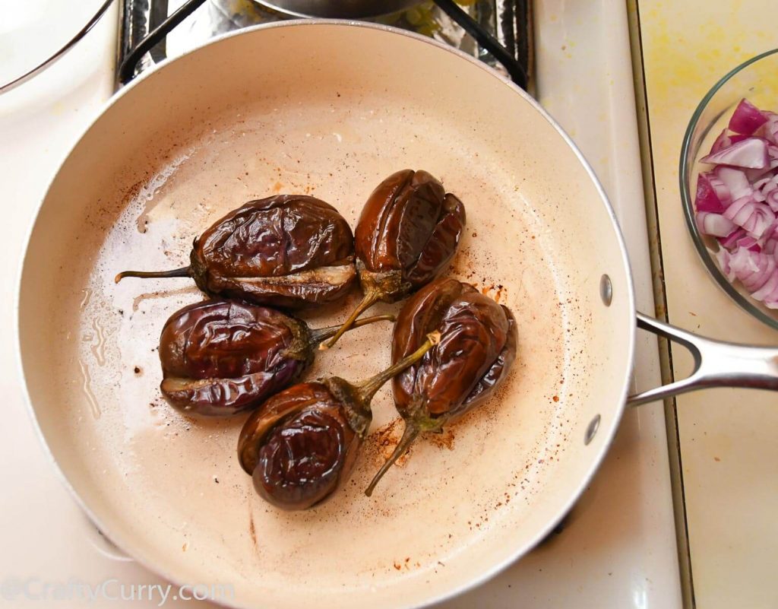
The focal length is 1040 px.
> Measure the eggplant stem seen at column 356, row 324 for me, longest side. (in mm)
42 millimetres.
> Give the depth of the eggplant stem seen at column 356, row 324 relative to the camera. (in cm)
49.9 centimetres.
